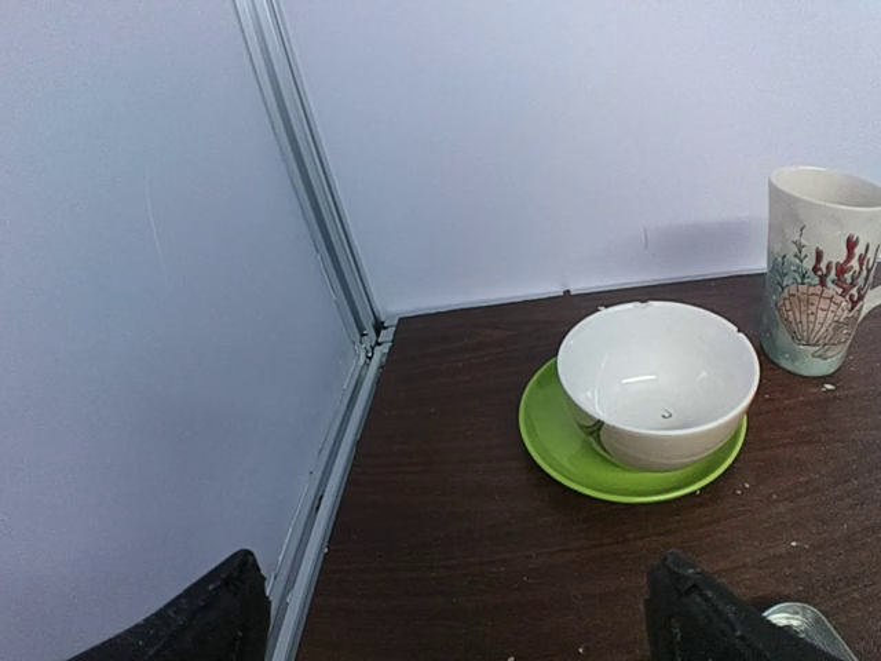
> Would the fingertips undershoot the white bowl located at x=658, y=375 if the gripper advanced 0.08 m?
(A) No
(B) Yes
B
> Is the green saucer located at x=558, y=444 within a 0.5 m straight-line reach from the fingertips of the gripper?
(A) Yes
(B) No
A
> fingertips to the right of the white bowl located at x=658, y=375?
(A) Yes
(B) No
B
